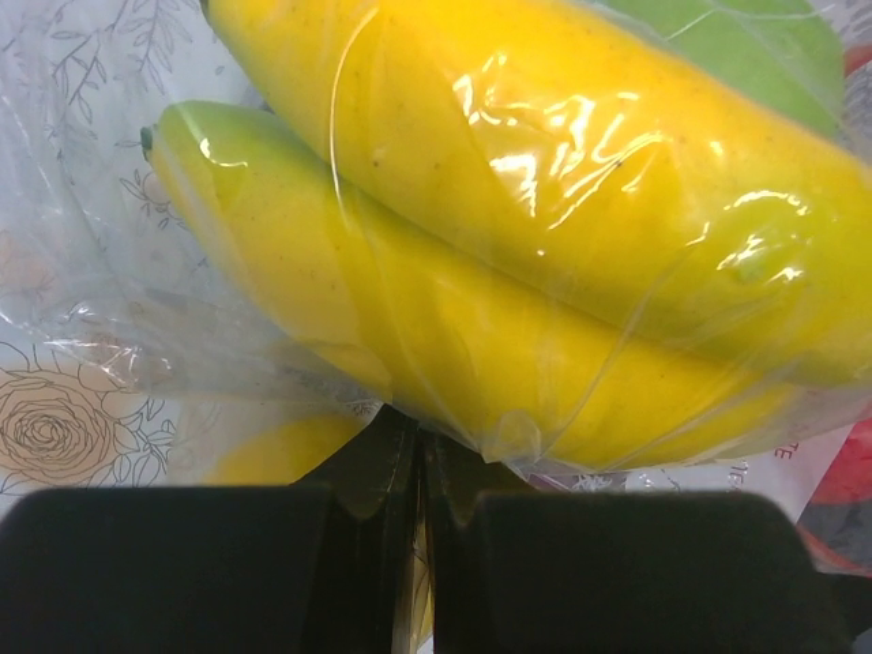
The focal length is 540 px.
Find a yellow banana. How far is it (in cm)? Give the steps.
Location: (562, 149)
Endpoints: (495, 266), (626, 32)
Apparent size = sqrt((626 - 495)^2 + (266 - 32)^2) = 268 px
Actual size ≈ 3.9 cm
Depth = focal length * actual size / apparent size = 540 * 3.9 / 268 = 7.9 cm
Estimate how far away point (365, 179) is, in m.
0.086
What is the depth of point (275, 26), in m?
0.081
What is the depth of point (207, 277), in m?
0.166
